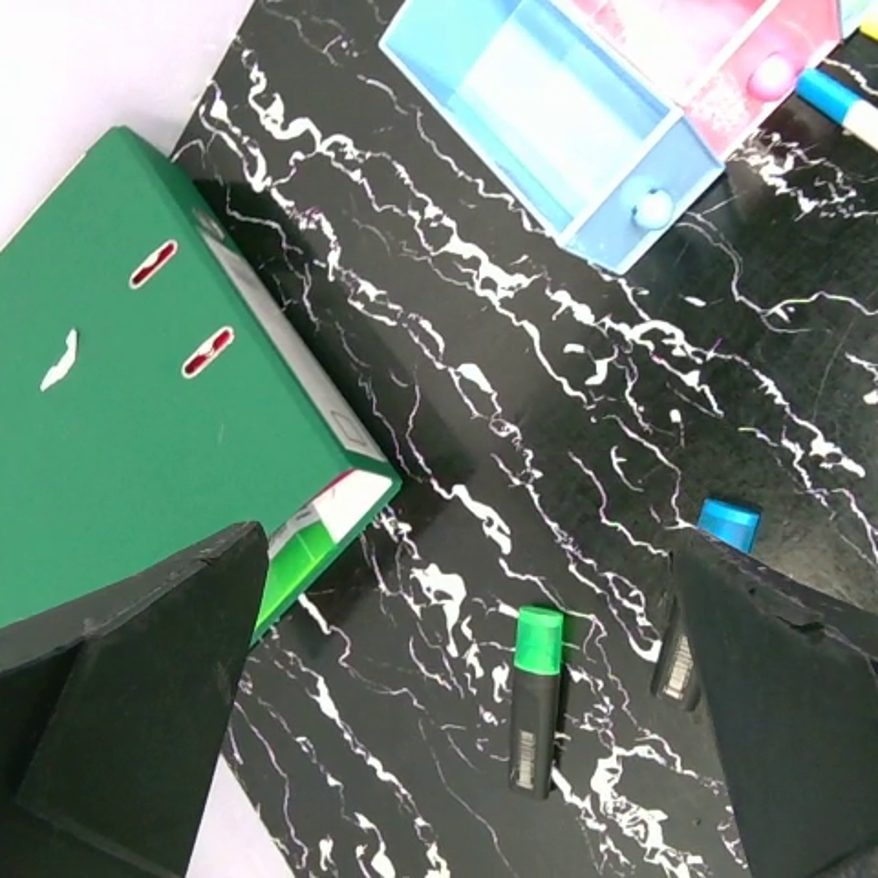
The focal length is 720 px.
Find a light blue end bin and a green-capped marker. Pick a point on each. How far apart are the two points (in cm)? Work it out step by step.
Light blue end bin: at (604, 123), depth ≈ 38.7 cm
Green-capped marker: at (538, 626), depth ≈ 38.9 cm
Offset across the image ≈ 27.7 cm
Depth offset = 38.9 - 38.7 = 0.2 cm
Straight-line distance = √(offset across the image² + depth offset²) = √(27.7² + 0.2²) = 27.7 cm
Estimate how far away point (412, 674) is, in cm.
44.8
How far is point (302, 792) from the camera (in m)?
0.49
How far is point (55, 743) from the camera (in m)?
0.08
